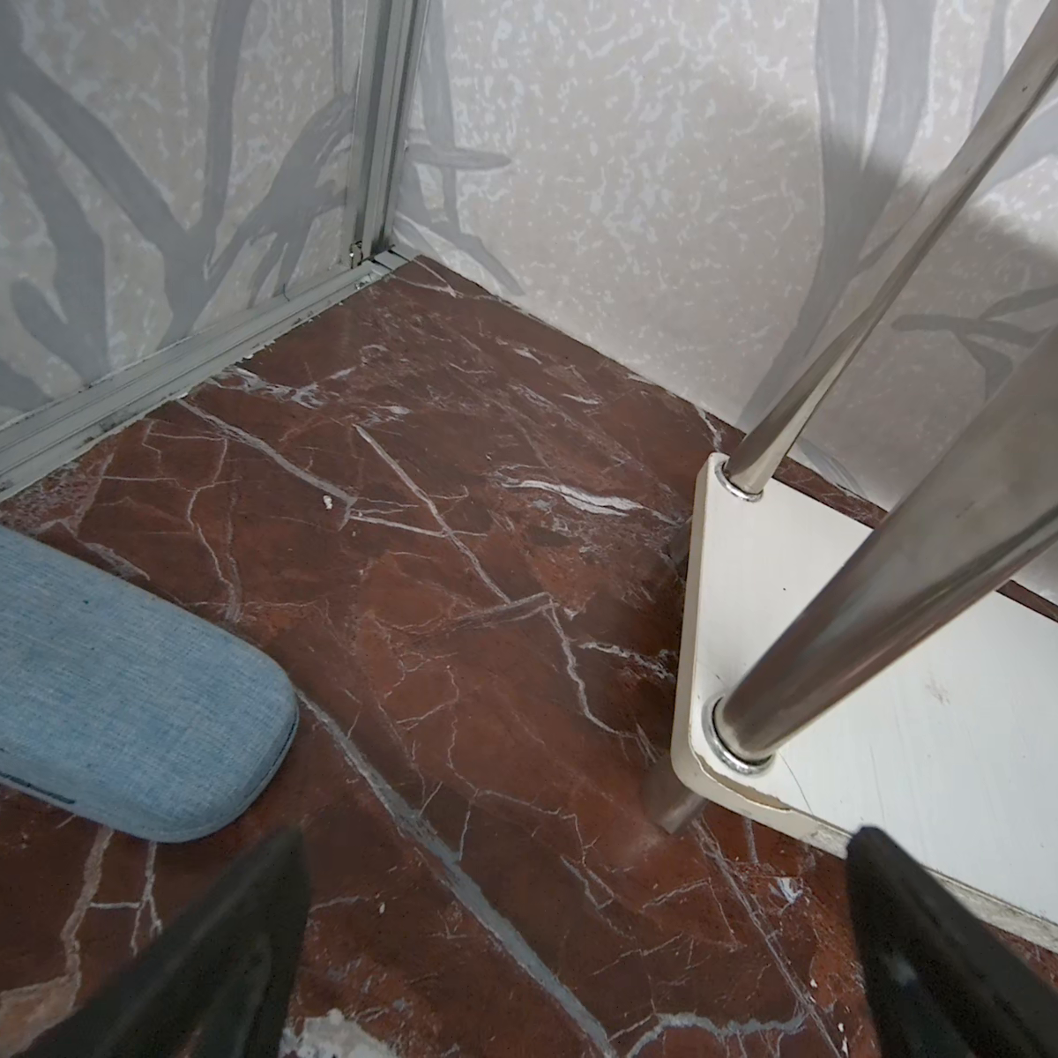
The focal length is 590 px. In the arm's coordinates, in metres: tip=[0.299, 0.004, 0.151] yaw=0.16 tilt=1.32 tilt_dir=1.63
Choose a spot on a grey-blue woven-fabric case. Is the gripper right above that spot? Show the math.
Grey-blue woven-fabric case: pixel (16, 659)
Going straight down, the gripper lands at: (399, 1048)
Offset right in the picture: about -0.139 m
Offset up in the picture: about 0.074 m
Picture right, in the arm's axes = (cos(yaw), sin(yaw)) = (cos(0.16), sin(0.16)) = (0.987, 0.159)
Picture up, in the arm's axes = (-sin(yaw), cos(yaw)) = (-0.159, 0.987)
Move = offset right * picture right + offset up * picture up = -0.139 * (0.987, 0.159) + 0.074 * (-0.159, 0.987) = (-0.149, 0.051) m
Goal = tip + move = (0.299, 0.004) + (-0.149, 0.051) = (0.150, 0.055) m
Distance to move = sqrt((-0.149)^2 + 0.051^2) = 0.157 m
Lined up (within 0.02 m)? 0.157 >= 0.02, so no
